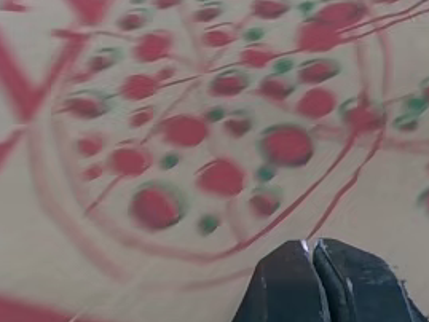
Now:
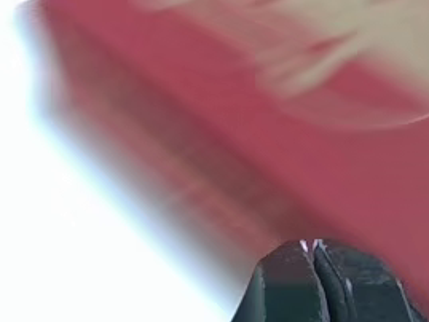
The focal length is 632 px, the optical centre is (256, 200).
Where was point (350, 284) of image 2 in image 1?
on the gripper
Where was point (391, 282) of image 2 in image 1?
on the gripper
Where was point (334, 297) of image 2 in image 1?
on the gripper
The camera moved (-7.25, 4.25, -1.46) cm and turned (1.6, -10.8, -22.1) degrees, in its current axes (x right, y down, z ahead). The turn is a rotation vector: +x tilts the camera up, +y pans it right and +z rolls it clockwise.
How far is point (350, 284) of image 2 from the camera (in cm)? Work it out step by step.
Same point in image 1: it moves with the camera, so can't triangulate
Depth ~ 7.5 cm
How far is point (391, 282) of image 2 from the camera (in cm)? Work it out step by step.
Same point in image 1: it moves with the camera, so can't triangulate
Depth ~ 7.6 cm
